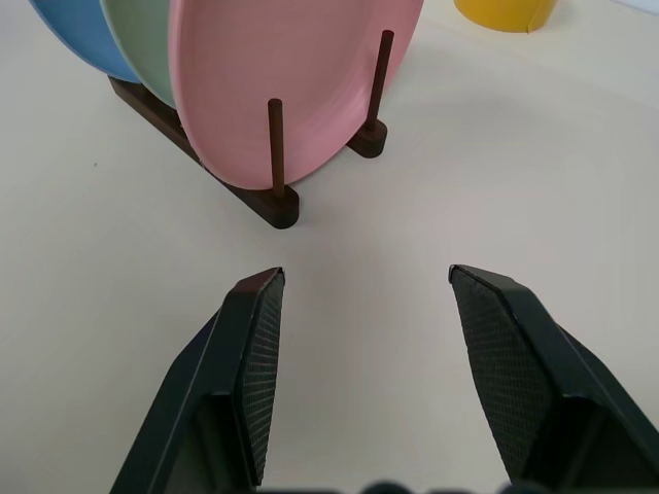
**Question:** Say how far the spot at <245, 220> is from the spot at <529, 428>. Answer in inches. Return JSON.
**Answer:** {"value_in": 9.6}

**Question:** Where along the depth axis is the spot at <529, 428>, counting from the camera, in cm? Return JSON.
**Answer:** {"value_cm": 6.6}

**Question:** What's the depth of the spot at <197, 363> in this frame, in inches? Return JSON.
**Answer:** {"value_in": 2.6}

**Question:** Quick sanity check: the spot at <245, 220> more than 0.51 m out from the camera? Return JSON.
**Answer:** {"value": false}

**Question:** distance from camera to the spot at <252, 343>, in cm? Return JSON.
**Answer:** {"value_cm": 6.9}

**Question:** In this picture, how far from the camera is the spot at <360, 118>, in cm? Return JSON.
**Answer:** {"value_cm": 31.3}

